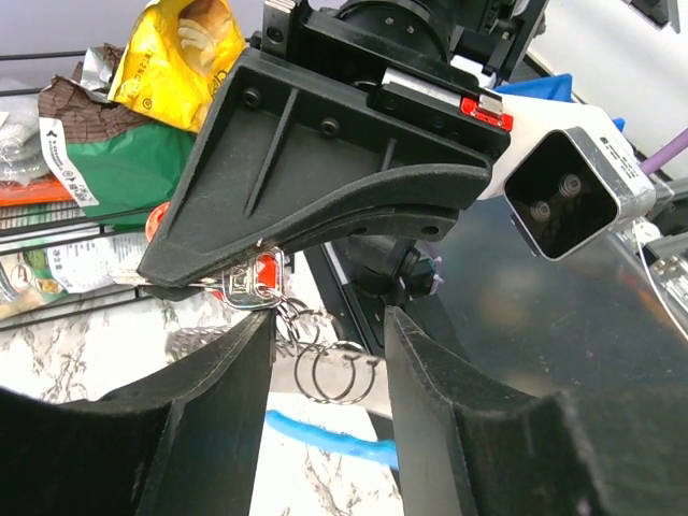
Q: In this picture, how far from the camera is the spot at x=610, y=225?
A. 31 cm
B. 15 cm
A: B.
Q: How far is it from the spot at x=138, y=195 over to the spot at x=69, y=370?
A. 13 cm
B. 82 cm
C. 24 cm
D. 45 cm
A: C.
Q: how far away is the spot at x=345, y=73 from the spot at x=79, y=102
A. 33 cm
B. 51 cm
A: A.
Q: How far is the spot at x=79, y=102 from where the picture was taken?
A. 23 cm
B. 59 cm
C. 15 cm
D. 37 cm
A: D.
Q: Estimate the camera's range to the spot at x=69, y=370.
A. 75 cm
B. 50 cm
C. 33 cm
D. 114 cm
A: B.
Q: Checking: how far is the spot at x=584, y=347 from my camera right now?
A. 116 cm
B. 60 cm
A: B.
